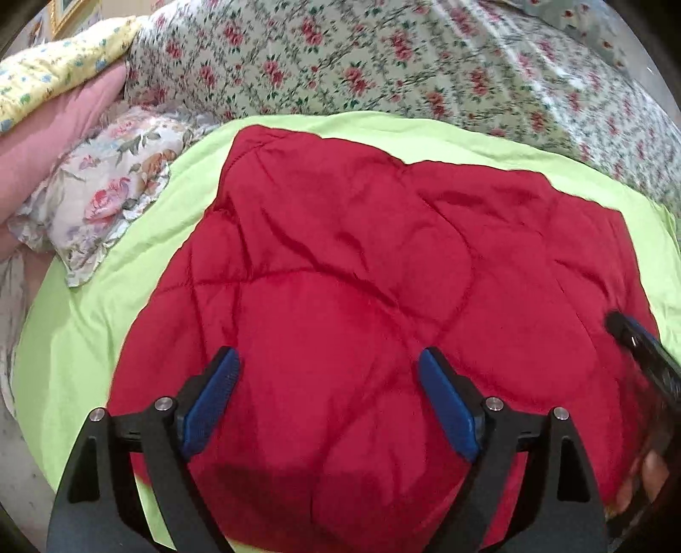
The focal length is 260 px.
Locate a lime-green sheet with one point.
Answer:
[85,315]

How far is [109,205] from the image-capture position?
305mm

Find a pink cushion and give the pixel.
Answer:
(55,123)

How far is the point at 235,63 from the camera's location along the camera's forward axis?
0.330 metres

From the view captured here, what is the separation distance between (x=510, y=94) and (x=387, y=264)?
453 mm

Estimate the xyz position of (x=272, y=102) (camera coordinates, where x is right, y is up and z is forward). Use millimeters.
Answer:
(-106, 324, 397)

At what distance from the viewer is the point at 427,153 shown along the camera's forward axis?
0.338m

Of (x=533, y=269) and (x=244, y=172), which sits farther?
(x=244, y=172)

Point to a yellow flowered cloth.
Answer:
(51,72)

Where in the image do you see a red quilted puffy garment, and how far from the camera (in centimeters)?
(366,272), 13.4 centimeters

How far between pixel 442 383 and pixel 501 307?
6.3cm

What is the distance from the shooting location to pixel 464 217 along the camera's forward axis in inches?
6.41

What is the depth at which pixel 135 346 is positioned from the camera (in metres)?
0.119

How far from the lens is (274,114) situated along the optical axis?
1.367 ft

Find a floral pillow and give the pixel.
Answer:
(102, 192)

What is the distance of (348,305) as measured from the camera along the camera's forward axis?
0.127m

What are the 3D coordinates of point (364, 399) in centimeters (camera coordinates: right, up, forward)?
(1.4, -5.0, 10.2)

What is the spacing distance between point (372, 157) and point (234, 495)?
0.224 meters

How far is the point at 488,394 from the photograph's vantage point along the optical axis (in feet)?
0.308

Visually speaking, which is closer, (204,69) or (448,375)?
(448,375)

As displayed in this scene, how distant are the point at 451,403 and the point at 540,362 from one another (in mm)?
65
